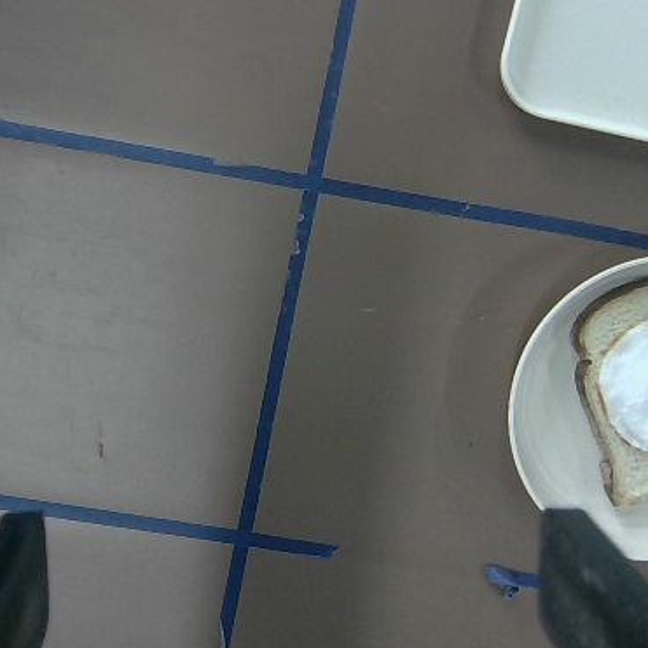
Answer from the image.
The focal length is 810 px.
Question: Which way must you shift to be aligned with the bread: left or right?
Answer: The answer is right.

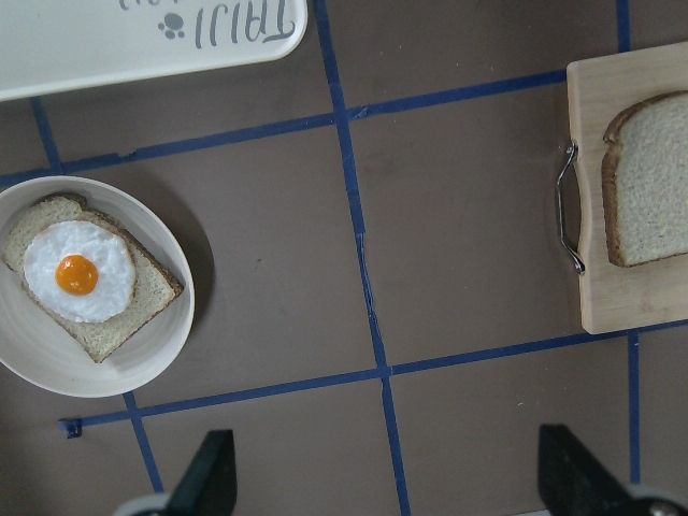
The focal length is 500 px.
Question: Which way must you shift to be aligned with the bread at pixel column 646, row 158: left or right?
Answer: The answer is right.

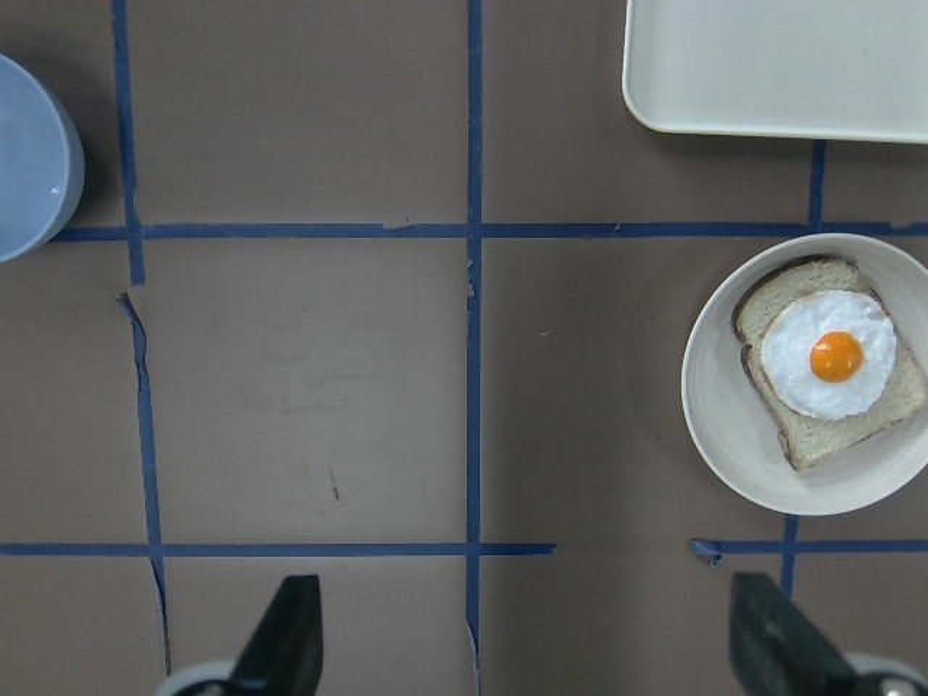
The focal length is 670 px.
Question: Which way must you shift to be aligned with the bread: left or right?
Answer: The answer is right.

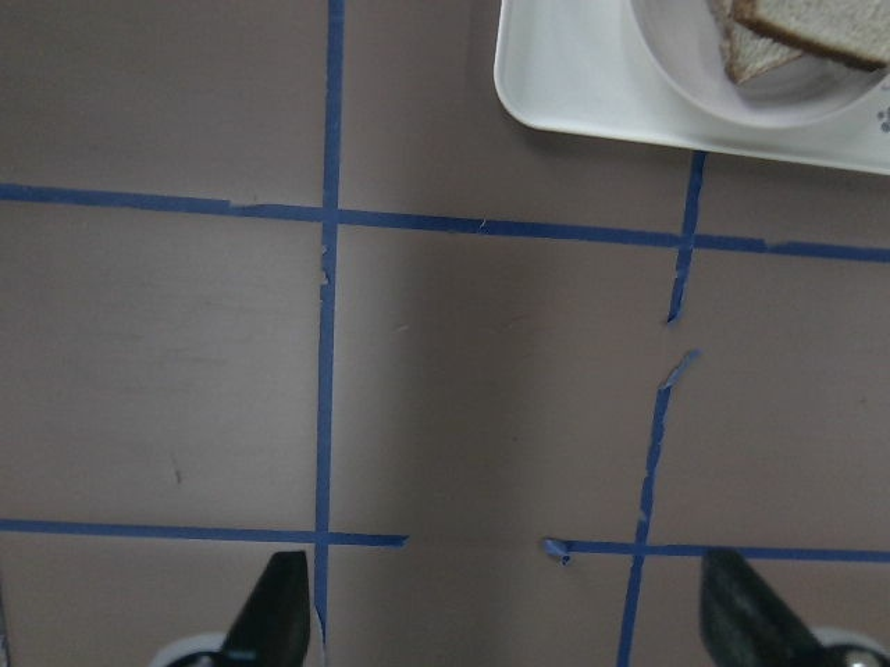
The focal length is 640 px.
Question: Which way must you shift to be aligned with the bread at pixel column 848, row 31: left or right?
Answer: The answer is right.

